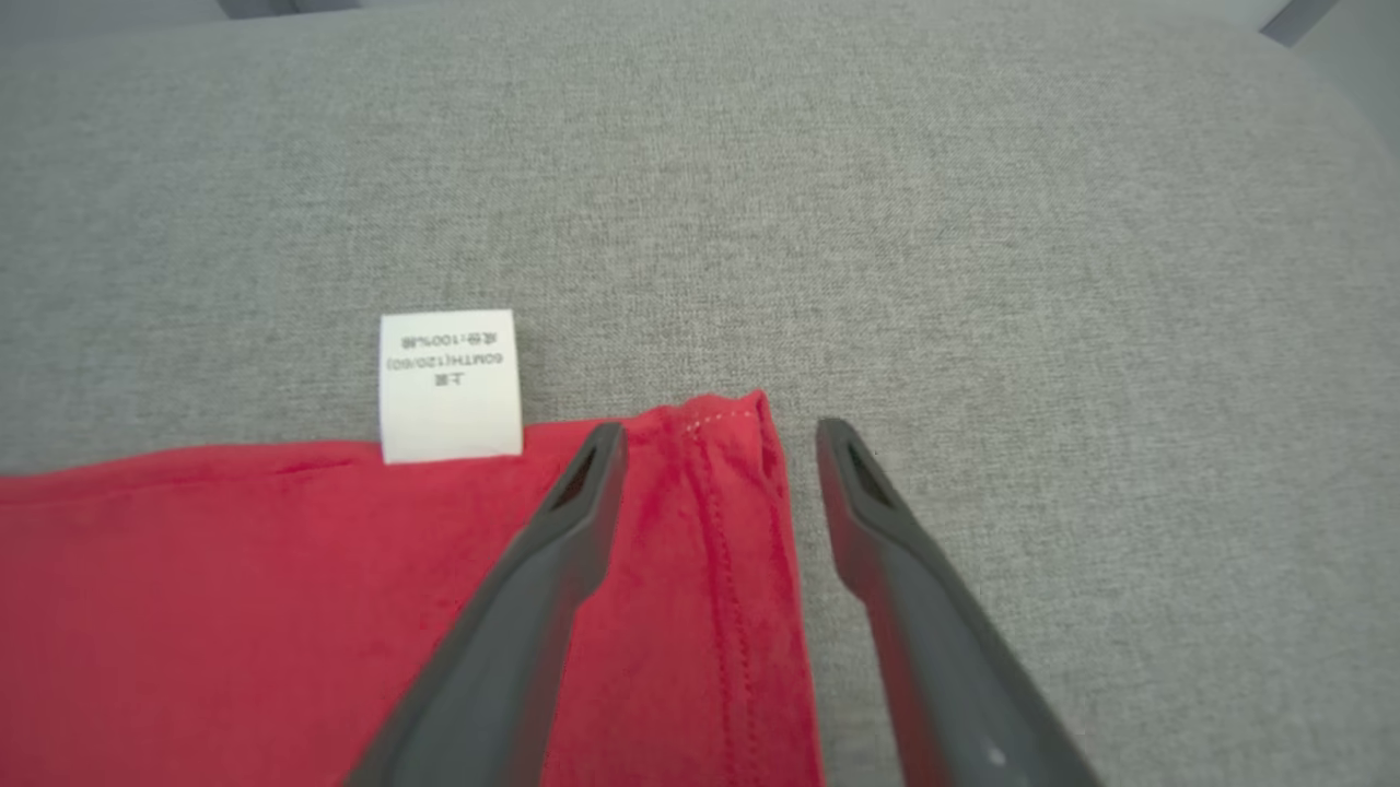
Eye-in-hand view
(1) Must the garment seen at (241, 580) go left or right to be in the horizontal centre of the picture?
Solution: right
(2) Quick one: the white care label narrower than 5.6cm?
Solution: yes
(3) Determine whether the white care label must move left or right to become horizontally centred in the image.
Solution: right
